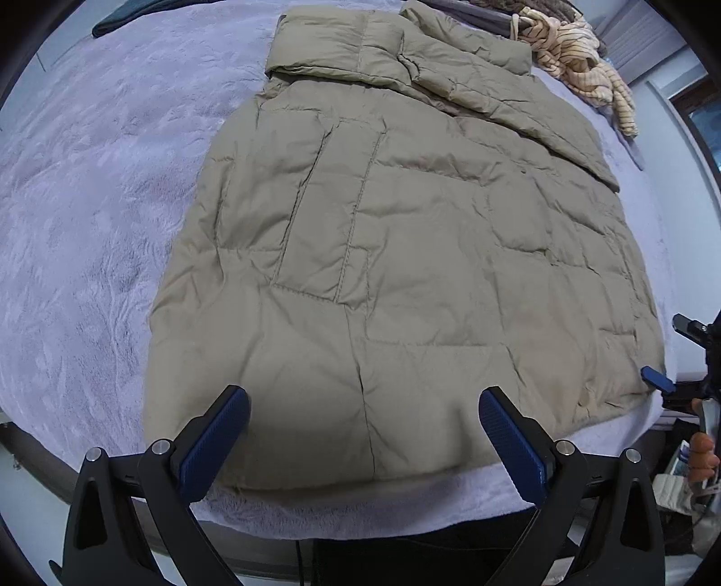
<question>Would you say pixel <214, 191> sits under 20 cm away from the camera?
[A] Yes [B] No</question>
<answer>A</answer>
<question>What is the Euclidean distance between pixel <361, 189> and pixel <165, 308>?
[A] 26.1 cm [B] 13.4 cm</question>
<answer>B</answer>
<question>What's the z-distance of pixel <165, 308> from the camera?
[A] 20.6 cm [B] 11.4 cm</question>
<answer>B</answer>
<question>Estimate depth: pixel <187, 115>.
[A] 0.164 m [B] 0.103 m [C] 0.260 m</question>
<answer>A</answer>
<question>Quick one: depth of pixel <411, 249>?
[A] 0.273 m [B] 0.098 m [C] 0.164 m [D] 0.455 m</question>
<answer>C</answer>
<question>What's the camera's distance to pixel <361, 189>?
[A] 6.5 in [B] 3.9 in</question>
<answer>A</answer>
